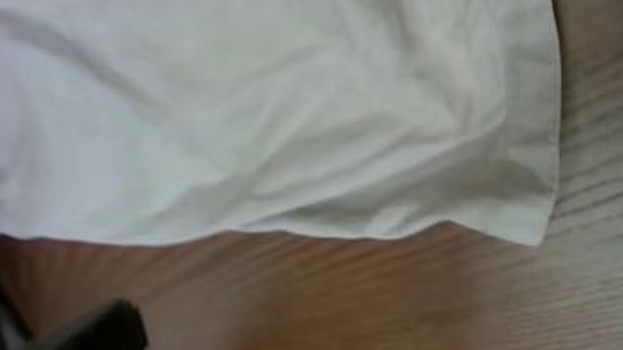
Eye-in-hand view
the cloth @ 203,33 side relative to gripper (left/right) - left
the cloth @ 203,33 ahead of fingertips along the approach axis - 23.1 cm
